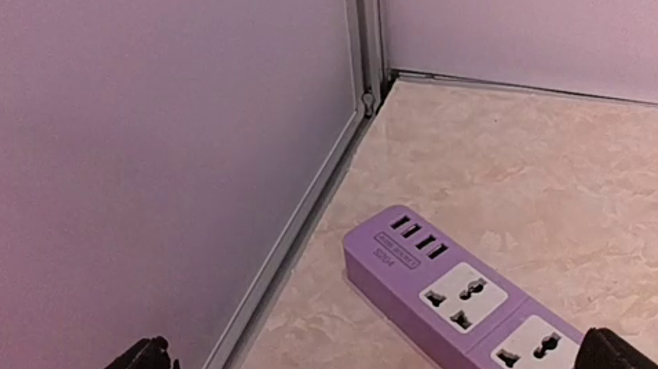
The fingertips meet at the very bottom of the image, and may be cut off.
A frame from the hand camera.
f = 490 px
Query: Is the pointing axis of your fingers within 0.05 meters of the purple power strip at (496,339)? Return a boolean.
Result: False
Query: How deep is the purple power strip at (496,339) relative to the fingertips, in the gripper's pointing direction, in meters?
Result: About 0.080 meters.
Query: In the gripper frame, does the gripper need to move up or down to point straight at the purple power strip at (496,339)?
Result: Down.
